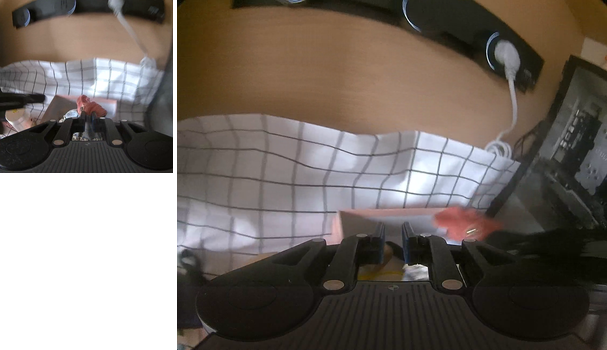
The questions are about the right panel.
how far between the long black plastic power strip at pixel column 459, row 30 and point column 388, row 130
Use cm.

17.8 cm

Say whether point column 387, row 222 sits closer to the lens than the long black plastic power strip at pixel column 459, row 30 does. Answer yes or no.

No

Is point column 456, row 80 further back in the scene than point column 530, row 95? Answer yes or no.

No

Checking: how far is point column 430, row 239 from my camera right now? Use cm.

9.7 cm

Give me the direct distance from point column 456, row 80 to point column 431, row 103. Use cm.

5.5 cm

